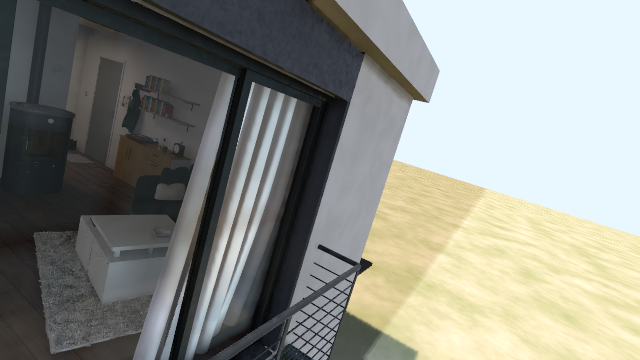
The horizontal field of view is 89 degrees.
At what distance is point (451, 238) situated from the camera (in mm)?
22607

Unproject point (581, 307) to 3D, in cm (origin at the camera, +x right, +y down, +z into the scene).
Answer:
(1275.1, 621.7, 1604.1)

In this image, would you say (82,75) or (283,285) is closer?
(283,285)

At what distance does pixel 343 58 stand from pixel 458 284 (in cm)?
1450.1

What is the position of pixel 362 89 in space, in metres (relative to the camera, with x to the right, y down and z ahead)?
(0.332, -0.707, 2.569)

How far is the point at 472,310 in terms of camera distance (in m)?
12.090

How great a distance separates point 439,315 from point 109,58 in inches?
453.90

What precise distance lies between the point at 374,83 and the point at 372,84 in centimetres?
3.9

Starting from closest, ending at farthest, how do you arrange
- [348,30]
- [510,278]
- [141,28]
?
[141,28] < [348,30] < [510,278]

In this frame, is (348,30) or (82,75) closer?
(348,30)

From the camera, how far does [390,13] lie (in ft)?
7.142

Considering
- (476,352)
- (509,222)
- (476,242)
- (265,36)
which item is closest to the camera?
(265,36)

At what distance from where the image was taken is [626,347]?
1281.6 centimetres

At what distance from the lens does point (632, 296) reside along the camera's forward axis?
834.09 inches

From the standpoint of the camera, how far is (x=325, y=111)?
8.150 feet

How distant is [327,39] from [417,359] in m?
8.641

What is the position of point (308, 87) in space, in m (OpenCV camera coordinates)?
(-0.076, -0.613, 2.180)

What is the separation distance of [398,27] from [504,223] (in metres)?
41.522

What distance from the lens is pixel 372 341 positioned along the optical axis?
848.1 cm

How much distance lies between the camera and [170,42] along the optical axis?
1.363m

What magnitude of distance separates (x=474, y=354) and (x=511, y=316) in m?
4.464

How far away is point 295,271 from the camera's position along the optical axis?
8.759ft

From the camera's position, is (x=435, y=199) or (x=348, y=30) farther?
(x=435, y=199)
